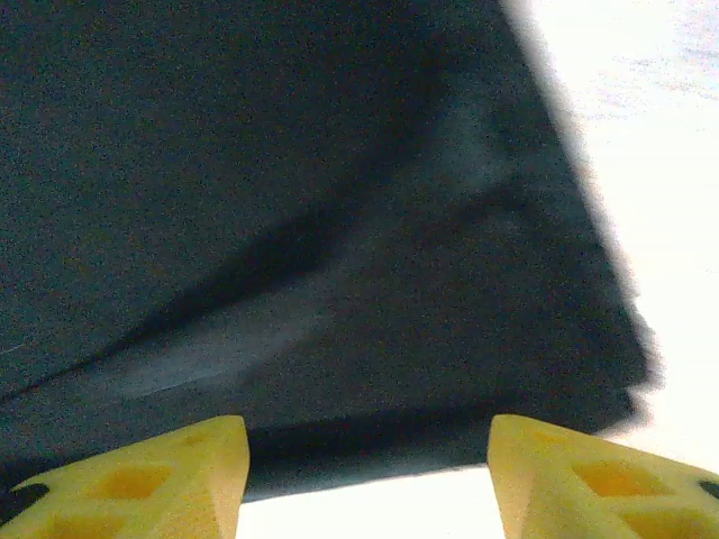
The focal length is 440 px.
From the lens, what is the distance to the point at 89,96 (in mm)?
183

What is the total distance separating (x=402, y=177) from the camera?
158mm

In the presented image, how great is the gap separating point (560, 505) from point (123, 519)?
6.0cm

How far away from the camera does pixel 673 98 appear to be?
5.06 inches

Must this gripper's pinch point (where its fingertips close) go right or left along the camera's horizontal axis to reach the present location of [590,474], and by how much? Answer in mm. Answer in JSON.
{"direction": "right", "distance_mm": 36}

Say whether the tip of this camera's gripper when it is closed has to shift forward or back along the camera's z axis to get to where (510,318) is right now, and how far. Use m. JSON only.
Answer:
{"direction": "forward", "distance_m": 0.069}

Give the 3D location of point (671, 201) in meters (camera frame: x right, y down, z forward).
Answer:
(0.098, -0.023, 0.137)

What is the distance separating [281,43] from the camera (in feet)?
0.505

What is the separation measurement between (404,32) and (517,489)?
135 millimetres

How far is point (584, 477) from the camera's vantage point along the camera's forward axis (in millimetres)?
70

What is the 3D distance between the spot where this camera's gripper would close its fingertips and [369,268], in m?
0.087

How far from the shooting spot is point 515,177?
14.7 centimetres

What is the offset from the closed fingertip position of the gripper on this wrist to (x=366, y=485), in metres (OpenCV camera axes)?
(0.001, 0.067, 0.118)

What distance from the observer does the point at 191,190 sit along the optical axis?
0.183 meters

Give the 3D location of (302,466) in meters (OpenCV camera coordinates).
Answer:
(-0.029, 0.095, 0.217)

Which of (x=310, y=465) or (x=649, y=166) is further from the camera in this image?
(x=310, y=465)

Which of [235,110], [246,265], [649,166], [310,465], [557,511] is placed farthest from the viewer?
[310,465]

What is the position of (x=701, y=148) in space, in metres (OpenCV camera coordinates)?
(0.102, -0.038, 0.130)

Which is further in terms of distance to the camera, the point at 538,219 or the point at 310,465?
the point at 310,465

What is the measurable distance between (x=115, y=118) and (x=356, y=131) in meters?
0.105

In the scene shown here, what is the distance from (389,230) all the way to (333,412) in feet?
0.293

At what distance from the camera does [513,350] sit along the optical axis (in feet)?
0.544

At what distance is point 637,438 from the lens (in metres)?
0.165

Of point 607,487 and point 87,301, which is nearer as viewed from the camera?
point 607,487

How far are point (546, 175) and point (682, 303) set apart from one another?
0.206 ft

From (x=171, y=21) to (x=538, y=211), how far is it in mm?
151

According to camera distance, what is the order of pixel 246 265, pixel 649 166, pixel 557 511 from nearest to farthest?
pixel 557 511 < pixel 649 166 < pixel 246 265
